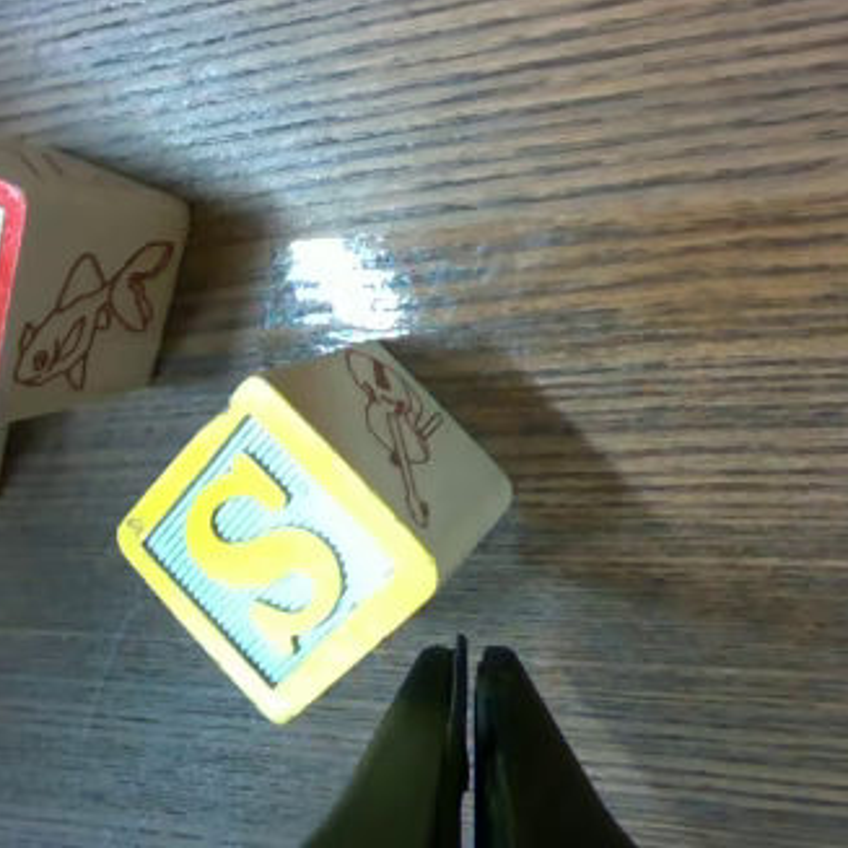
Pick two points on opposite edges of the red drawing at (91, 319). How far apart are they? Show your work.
Physical span ≈ 2.4 cm
Endpoints: (38, 384), (155, 242)
Span in the image = √((155 - 38)² + (384 - 242)²) = 184 px
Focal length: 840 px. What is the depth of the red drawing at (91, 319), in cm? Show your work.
Distance from the camera = focal length · physical span / span in the image = 840 · 2.4 / 184 = 11.0 cm
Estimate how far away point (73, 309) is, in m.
0.106
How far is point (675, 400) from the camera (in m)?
0.104
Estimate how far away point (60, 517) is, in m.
0.138
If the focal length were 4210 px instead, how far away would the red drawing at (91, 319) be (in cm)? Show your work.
Distance from the camera = focal length · physical span / span in the image = 4210 · 2.4 / 184 = 54.9 cm
